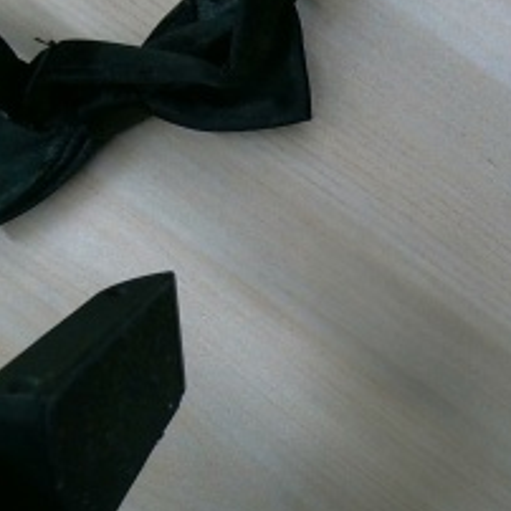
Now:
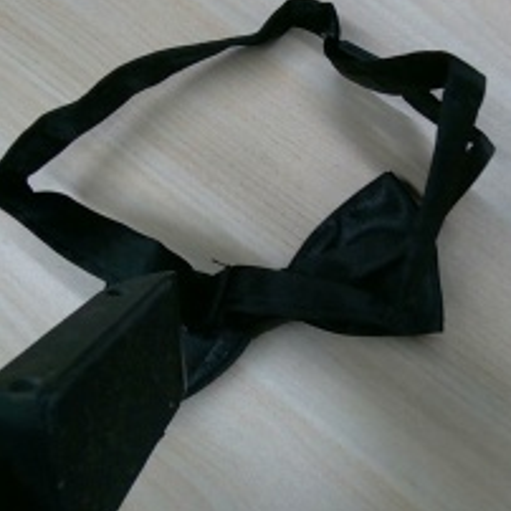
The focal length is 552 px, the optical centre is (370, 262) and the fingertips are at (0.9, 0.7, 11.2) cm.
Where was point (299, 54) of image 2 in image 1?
out of view
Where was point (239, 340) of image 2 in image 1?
[81, 137]
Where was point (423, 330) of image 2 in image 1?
[289, 121]
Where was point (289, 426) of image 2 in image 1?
[154, 239]
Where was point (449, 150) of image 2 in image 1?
out of view
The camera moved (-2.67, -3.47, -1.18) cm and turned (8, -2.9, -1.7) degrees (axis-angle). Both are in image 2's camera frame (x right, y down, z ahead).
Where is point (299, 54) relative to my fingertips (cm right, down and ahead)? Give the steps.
Match in image 1: out of view, so can't triangulate
Estimated depth ≈ 17.1 cm
Right of the camera = (x − centre x) × depth / focal length = (299 − 370) × 17.1 / 552 = -2.2 cm
Down from the camera = (y − centre y) × depth / focal length = (54 − 262) × 17.1 / 552 = -6.4 cm
Offset = (right, down, depth) − fingertips = (-2.2, -6.4, 17.1) − (0.9, 0.7, 11.2) = (-3.1, -7.1, 5.9) cm
Would the fingertips close on that exact spot? no
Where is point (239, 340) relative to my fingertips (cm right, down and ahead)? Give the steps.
Match in image 1: (81, 137)
Lens distortion: small
With the camera's turn undone = (81, 137) rotated by (-8, 2.9, 1.7) degrees = (124, 210)
Shift in y = 210 − 340 = -130 px
Pixels from centre = 210 − 262 = -52 px
Depth = (focal length × move down − pixels from centre × move ahead) / shift = (552 × (-3.47) − (-52) × (-1.18)) / (-130) = (-1915.44 − 61.36) / (-130) = -1976.8 / (-130) = 15.2 cm
Right of the camera = (x − centre x) × depth / focal length = (239 − 370) × 15.2 / 552 = -3.6 cm
Down from the camera = (y − centre y) × depth / focal length = (340 − 262) × 15.2 / 552 = 2.1 cm
Offset = (right, down, depth) − fingertips = (-3.6, 2.1, 15.2) − (0.9, 0.7, 11.2) = (-4.5, 1.4, 4.0) cm
Would the fingertips close on that exact spot? no
